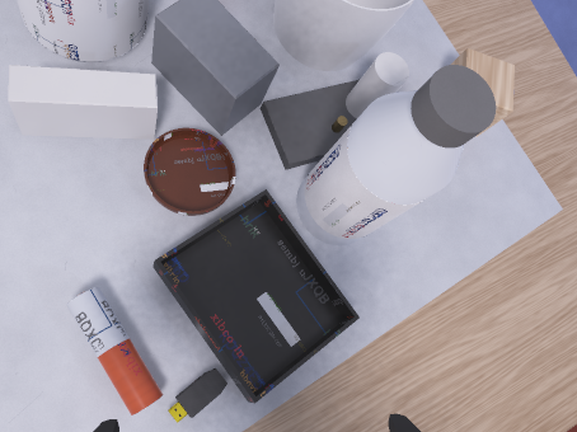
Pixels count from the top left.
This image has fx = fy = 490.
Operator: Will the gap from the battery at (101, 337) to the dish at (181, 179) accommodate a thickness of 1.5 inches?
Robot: yep
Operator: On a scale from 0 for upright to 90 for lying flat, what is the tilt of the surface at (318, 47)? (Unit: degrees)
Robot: 7
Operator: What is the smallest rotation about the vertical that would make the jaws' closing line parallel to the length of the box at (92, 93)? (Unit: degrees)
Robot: 4
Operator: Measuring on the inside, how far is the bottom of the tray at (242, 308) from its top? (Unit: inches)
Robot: 0.5
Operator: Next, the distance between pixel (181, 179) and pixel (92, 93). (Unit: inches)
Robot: 2.6
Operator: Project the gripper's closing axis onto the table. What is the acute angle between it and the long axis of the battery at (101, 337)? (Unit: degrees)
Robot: 58
